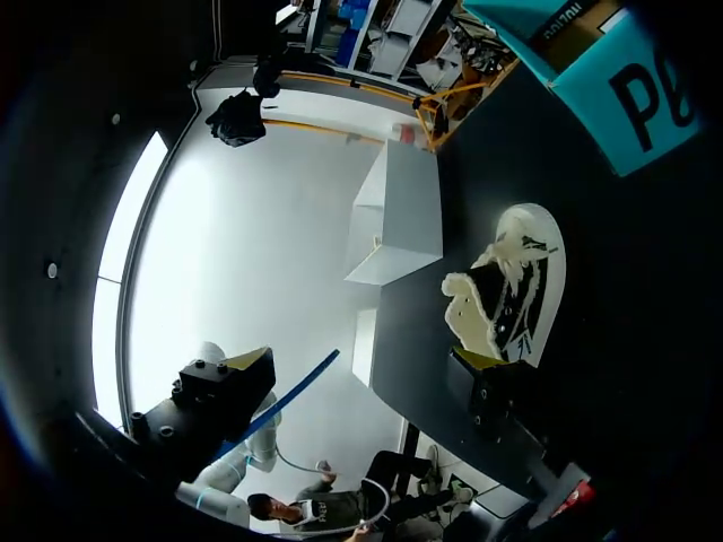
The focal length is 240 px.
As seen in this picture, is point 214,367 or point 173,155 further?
point 173,155

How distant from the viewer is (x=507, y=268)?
0.212 m

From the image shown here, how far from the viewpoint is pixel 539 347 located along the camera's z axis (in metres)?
0.208

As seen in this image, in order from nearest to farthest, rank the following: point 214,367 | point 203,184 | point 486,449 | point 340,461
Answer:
1. point 214,367
2. point 486,449
3. point 340,461
4. point 203,184

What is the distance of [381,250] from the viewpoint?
1.583ft

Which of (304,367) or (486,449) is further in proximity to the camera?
(304,367)

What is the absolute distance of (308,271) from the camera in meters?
1.663

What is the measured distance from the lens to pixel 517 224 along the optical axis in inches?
8.67

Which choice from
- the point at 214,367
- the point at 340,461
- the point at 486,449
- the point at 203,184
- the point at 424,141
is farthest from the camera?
the point at 424,141

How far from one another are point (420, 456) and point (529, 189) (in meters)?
1.989

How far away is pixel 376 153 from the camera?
1963 mm

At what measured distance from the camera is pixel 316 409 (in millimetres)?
1486

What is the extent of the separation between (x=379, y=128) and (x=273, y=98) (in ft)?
3.510

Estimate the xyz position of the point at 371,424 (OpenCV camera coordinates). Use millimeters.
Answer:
(61, 1192, 1553)

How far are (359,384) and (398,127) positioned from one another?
7.527ft

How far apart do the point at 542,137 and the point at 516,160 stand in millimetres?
65

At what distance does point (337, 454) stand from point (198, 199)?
2.309 m

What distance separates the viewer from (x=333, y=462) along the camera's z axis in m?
1.407

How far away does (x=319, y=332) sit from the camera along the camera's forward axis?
1.607 metres

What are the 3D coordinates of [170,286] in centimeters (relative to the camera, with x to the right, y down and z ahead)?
(-146.8, 13.1, 136.9)

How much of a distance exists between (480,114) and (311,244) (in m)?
1.469

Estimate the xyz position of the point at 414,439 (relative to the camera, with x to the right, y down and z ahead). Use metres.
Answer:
(0.416, 1.397, 1.550)

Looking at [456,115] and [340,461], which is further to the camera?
[456,115]
